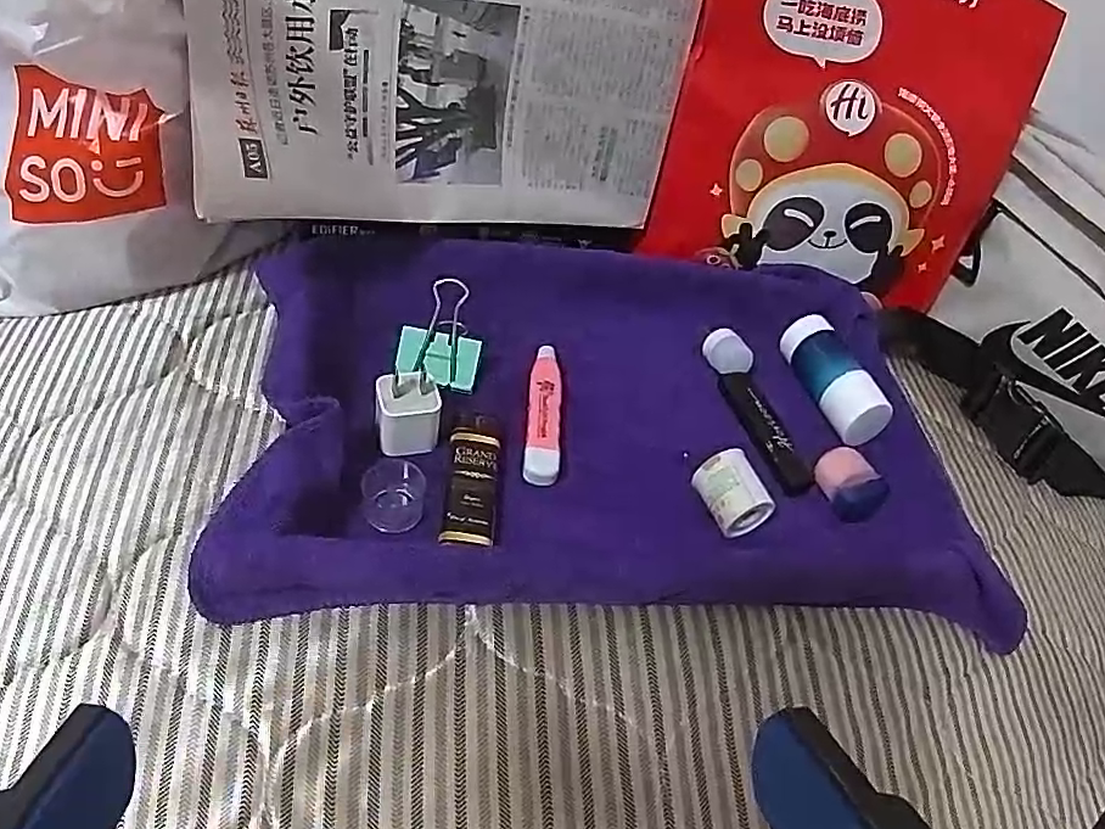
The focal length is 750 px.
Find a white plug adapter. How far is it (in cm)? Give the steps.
Pixel: (403, 409)
Opposite edges: (408, 373), (408, 457)
Size in the image = 457 - 373 = 84 px
Actual size ~ 3.9 cm
Depth = focal length * actual size / size in the image = 750 * 3.9 / 84 = 34.8 cm
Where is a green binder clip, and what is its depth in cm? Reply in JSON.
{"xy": [442, 358], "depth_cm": 37.2}
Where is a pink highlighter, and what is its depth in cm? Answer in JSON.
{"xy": [545, 415], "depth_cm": 35.4}
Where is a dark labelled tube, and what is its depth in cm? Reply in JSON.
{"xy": [470, 480], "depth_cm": 33.0}
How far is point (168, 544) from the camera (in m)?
0.315
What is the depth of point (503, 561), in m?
0.285
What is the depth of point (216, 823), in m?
0.244
